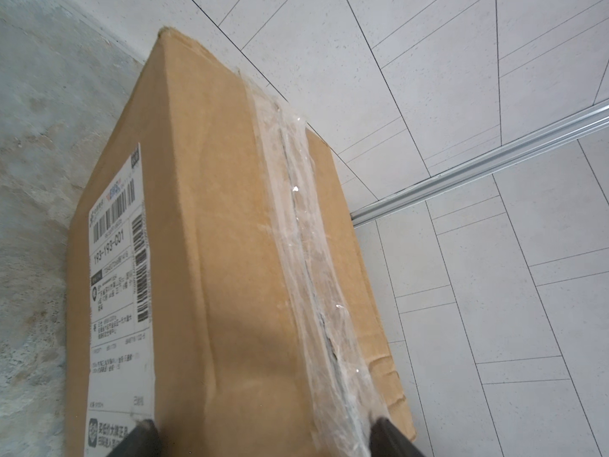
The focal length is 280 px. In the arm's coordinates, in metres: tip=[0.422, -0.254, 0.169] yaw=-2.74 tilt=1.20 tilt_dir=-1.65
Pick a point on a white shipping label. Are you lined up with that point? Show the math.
White shipping label: at (119, 281)
Where the gripper would land, going straight down: (261, 435)
Error right in the picture ≈ -0.036 m
Error up in the picture ≈ 0.056 m
Picture right, in the arm's axes = (cos(yaw), sin(yaw)) = (cos(-2.74), sin(-2.74)) = (-0.920, -0.391)
Picture up, in the arm's axes = (-sin(yaw), cos(yaw)) = (0.391, -0.920)
Move = error right × picture right + error up × picture up = -0.036 × (-0.920, -0.391) + 0.056 × (0.391, -0.920) = (0.055, -0.037) m
New position = tip + move = (0.422, -0.254) + (0.055, -0.037) = (0.477, -0.291) m
Distance to move = √(0.055² + (-0.037)²) = 0.066 m
Lined up (within 0.02 m)? 0.066 ≥ 0.02, so no
